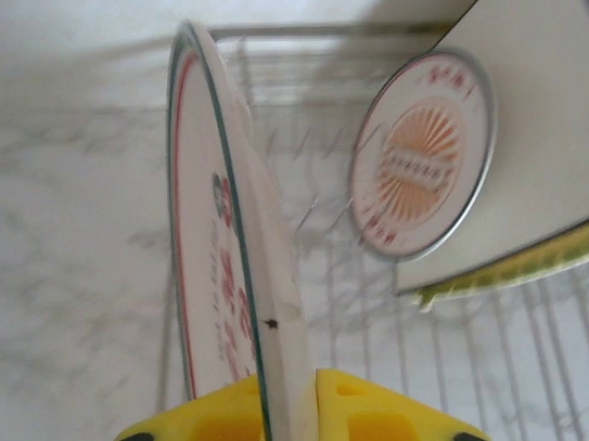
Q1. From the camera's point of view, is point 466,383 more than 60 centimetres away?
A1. no

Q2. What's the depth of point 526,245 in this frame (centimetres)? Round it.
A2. about 27 centimetres

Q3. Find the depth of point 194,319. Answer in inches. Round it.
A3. about 8 inches

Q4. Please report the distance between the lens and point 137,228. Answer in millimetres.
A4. about 447 millimetres

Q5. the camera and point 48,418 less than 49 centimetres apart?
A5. yes

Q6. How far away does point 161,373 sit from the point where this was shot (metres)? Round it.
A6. about 0.39 metres

